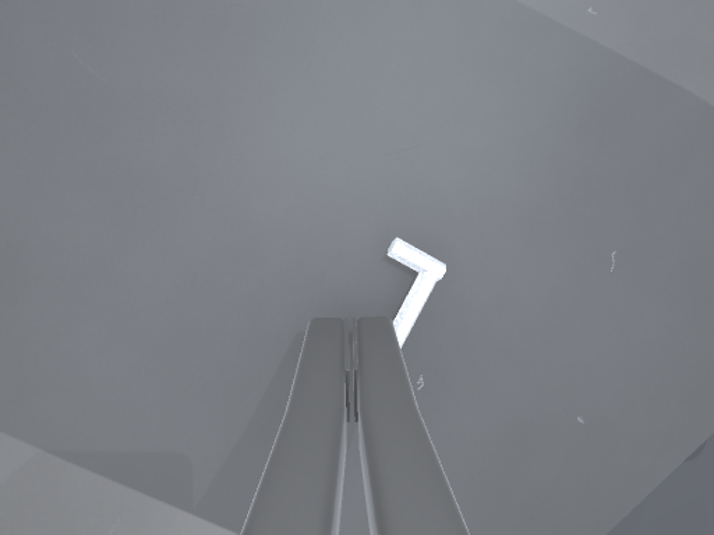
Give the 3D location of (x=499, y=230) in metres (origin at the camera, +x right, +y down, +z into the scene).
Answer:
(0.041, -0.011, 0.111)

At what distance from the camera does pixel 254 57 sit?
0.10 meters

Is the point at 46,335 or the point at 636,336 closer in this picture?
the point at 46,335

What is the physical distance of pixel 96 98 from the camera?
93 mm

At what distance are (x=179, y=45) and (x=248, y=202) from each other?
4.1cm

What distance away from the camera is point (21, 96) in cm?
9.0

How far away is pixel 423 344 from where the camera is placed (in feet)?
0.36

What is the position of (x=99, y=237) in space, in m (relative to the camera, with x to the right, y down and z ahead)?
(-0.063, -0.007, 0.095)

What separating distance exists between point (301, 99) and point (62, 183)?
62 millimetres

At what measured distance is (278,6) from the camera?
9.7 cm

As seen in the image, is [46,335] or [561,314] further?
[561,314]

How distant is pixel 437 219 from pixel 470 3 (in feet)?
0.19

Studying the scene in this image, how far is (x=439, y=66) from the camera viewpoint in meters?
0.10

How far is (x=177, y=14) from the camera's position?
94 mm

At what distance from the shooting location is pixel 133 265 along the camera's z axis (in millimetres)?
97

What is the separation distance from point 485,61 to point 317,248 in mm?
70

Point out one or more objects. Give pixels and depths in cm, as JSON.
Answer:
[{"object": "hex key", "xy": [420, 286], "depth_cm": 10.3}]
